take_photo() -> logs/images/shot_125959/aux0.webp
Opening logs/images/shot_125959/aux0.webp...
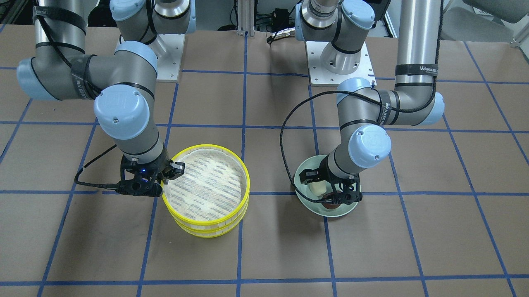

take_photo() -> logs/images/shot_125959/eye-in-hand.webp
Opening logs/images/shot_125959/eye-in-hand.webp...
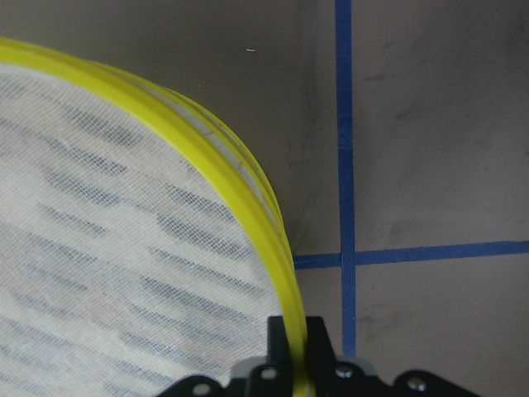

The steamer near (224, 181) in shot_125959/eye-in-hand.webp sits 112 mm from the camera.
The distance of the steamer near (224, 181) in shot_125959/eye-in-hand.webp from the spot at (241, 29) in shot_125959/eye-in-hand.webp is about 156 mm.
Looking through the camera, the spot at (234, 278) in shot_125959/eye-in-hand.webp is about 153 mm away.
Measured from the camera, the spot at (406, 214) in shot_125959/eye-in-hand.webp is 261 mm away.
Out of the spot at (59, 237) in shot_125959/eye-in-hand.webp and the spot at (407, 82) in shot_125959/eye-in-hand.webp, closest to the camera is the spot at (59, 237) in shot_125959/eye-in-hand.webp.
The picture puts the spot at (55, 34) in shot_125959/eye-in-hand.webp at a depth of 230 mm.
